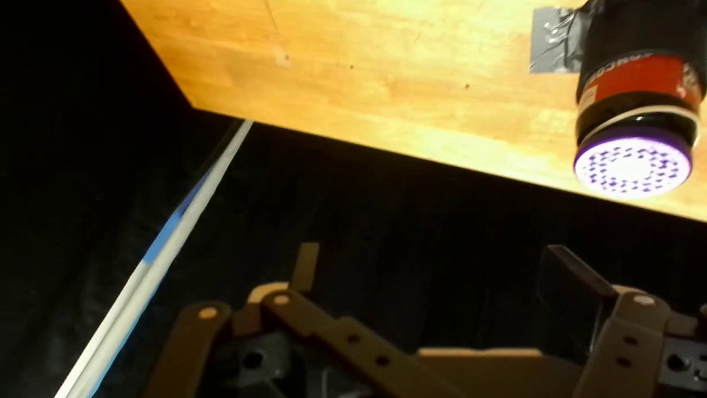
orange-red label (x, y): (643, 77)
pixel of the purple-rimmed lid: (632, 167)
the point at (647, 153) depth (from camera): 26 cm
squat cylindrical jar in frame: Yes
